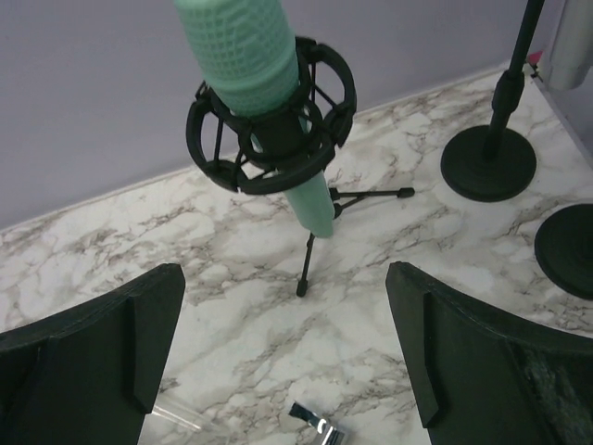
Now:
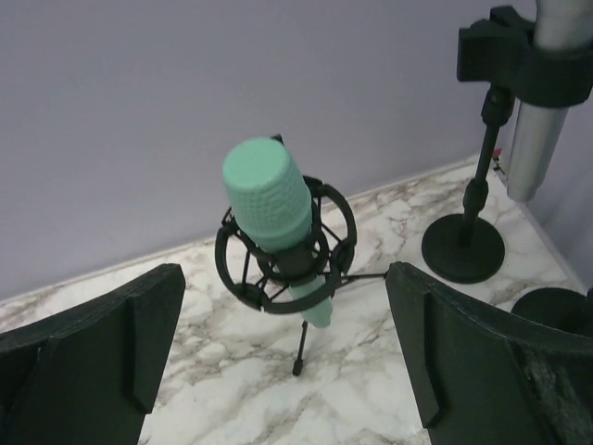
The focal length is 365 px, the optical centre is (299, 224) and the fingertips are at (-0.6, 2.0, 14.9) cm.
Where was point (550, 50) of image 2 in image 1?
out of view
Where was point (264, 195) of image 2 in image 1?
[224, 14]
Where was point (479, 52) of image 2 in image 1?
out of view
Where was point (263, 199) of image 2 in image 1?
[224, 22]
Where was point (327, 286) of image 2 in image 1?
[316, 161]
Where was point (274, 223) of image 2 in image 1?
[243, 65]
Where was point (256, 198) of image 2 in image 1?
[213, 21]
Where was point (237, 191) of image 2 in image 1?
[188, 9]
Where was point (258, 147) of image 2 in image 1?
out of view
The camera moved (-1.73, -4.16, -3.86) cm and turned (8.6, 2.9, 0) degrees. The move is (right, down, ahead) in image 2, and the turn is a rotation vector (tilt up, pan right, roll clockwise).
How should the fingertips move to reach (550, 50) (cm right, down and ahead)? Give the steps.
Same point in image 1: out of view, so can't triangulate
Estimated depth ≈ 24.1 cm
Right of the camera ≈ 16.9 cm
Down from the camera ≈ -11.7 cm
From the fingertips = (right, down, depth) − fingertips = (16.9, -11.7, 24.1) − (-0.6, 2.0, 14.9) = (17.5, -13.7, 9.2) cm
If I closed now, would that point be between the fingertips? no
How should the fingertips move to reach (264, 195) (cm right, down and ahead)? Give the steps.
Same point in image 1: (224, 14)
Lens distortion: small
Corrected for the turn = (224, 14) rotated by (-8.6, -2.9, 0) degrees = (210, 80)
Disparity in y = 80 − 195 = -115 px
Pixels from centre = 80 − 224 = -144 px
Depth = (focal length × move down − pixels from centre × move ahead) / disparity = (365 × (-4.16) − (-144) × (-3.86)) / (-115) = (-1518.4 − 555.84) / (-115) = -2074.24 / (-115) = 18.0 cm
Right of the camera = (x − centre x) × depth / focal length = (264 − 299) × 18.0 / 365 = -1.7 cm
Down from the camera = (y − centre y) × depth / focal length = (195 − 224) × 18.0 / 365 = -1.4 cm
From the fingertips = (right, down, depth) − fingertips = (-1.7, -1.4, 18.0) − (-0.6, 2.0, 14.9) = (-1.1, -3.4, 3.1) cm
If I closed now, would that point be between the fingertips? no
